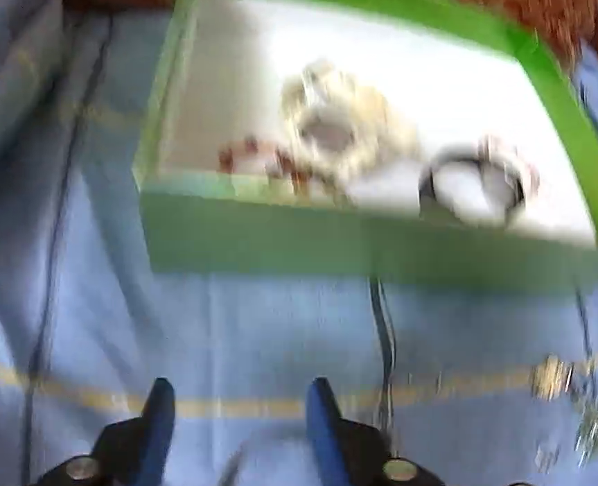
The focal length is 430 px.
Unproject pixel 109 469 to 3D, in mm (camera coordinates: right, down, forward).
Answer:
(-37, 45, 70)

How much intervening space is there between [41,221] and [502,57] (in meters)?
0.358

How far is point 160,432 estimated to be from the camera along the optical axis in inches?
3.52

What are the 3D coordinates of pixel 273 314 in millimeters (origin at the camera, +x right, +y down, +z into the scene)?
(-12, 33, 198)

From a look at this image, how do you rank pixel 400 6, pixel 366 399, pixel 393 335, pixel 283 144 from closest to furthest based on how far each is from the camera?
pixel 366 399, pixel 393 335, pixel 283 144, pixel 400 6

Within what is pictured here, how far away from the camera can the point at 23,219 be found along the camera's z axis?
0.598 ft

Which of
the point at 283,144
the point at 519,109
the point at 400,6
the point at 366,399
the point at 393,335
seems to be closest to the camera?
the point at 366,399

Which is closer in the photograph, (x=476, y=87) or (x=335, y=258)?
(x=335, y=258)

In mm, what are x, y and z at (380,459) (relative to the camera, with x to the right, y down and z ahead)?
(18, 45, 81)

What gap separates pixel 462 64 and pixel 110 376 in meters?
0.336

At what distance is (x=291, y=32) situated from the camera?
11.60 inches

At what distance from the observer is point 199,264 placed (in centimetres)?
19.1

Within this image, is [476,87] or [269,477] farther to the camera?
[476,87]

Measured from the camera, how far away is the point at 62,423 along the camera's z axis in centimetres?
14.3

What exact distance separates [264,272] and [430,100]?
0.649 feet

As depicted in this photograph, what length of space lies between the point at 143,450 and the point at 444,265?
16.2 centimetres

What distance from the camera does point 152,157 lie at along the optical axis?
0.487 feet

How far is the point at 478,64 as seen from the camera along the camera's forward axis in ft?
1.031

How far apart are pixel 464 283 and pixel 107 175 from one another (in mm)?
197

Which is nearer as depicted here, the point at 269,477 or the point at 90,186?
the point at 269,477

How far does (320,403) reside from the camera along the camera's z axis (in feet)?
0.344

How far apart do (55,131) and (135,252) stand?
0.295 ft

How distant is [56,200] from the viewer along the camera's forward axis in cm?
18.9
